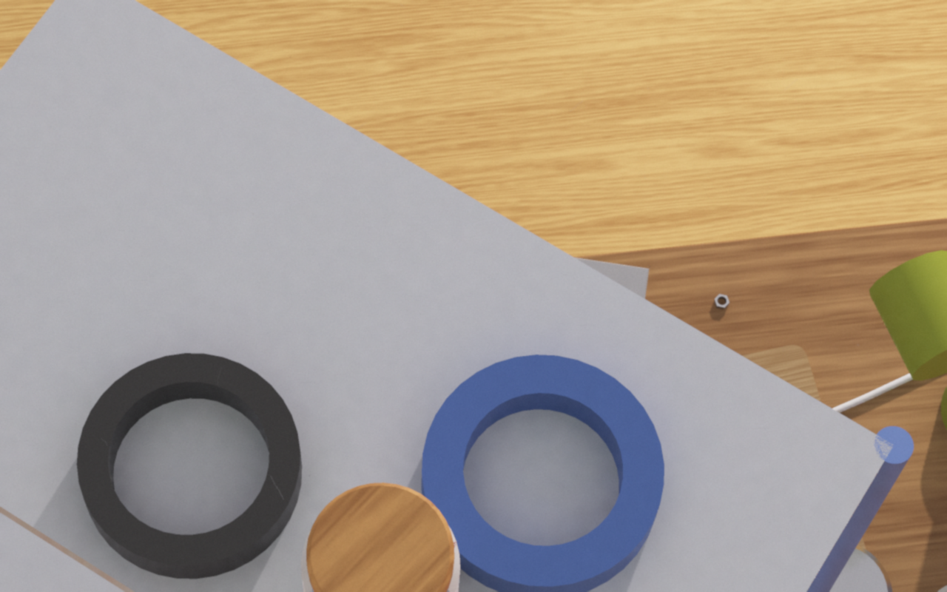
(1) How far does the nut at (723, 297) lie from the point of view of this shot?
Solution: about 1.88 m
(2) Please identify which of the surface at (789, 75) and the surface at (58, 229) is nearest the camera.
Solution: the surface at (58, 229)
(3) The surface at (453, 180) or the surface at (229, 367): which one is nearer the camera?
Solution: the surface at (229, 367)
(4) Range to the surface at (534, 339)?
Solution: about 1.26 m
(5) What's the camera's distance to the surface at (238, 217)?
Solution: about 1.28 m
(6) how far is the nut at (723, 297) from the surface at (453, 180) in real life
Solution: about 0.88 m
(7) From the camera, how far is the surface at (484, 358)?
Solution: about 1.26 m
